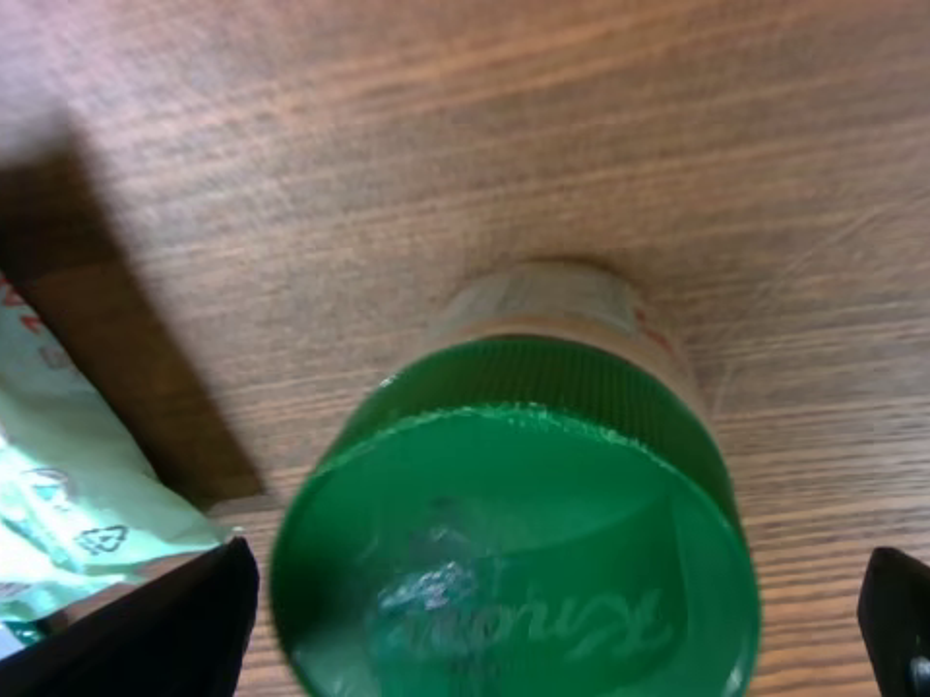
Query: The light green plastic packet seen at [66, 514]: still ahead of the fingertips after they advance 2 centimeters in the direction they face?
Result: yes
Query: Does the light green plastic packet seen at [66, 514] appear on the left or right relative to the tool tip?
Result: Left, judging by the image.
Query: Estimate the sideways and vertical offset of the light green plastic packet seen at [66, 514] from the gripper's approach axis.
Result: Shift 11.5 centimeters to the left and 2.5 centimeters down.
